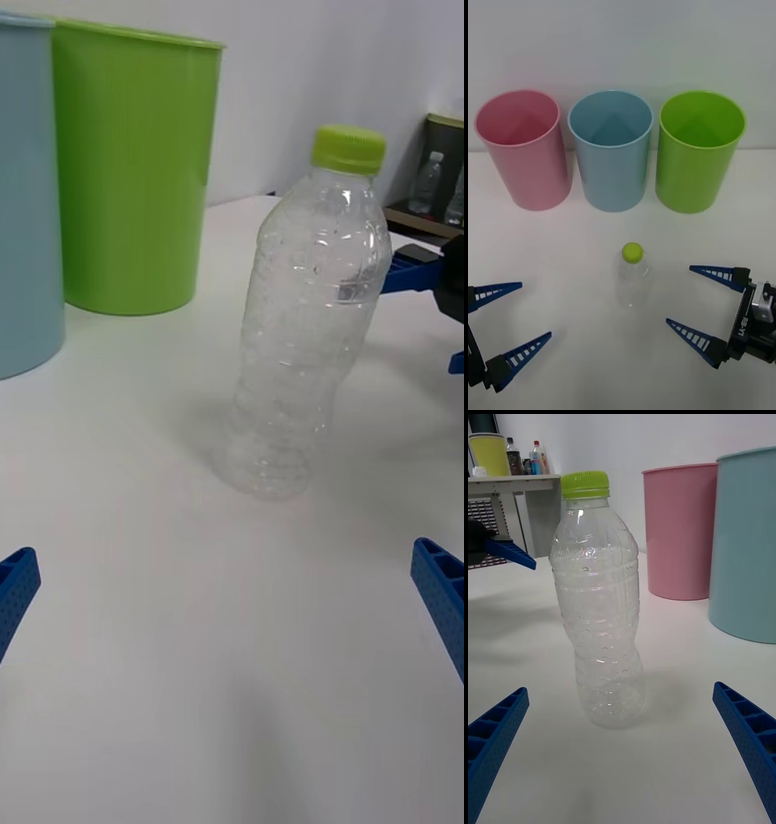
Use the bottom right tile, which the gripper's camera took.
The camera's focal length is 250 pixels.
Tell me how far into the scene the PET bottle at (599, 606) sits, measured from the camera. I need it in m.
0.170 m from the camera.

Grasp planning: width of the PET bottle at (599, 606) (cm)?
I'd estimate 5.9 cm.

